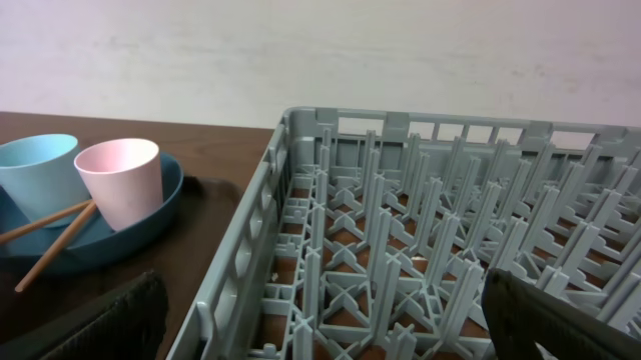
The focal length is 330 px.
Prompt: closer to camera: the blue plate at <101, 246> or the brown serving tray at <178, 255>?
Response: The blue plate.

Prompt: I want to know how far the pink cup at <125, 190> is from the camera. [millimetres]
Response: ~302 mm.

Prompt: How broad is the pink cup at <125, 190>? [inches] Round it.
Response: ~3 in.

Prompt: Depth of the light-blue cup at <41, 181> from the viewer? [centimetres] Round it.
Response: ~31 cm.

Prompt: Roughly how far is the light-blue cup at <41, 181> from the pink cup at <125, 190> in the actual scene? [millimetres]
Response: ~87 mm.

